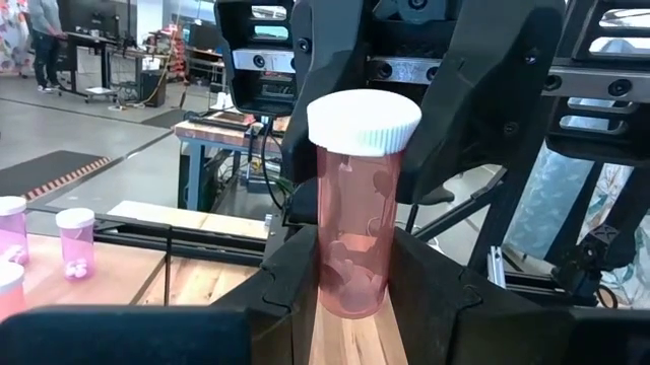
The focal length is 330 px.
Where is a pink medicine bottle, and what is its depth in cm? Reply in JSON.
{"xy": [362, 121], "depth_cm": 7.6}
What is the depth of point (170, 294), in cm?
50.8
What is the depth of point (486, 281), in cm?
6.9
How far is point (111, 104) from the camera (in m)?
5.067
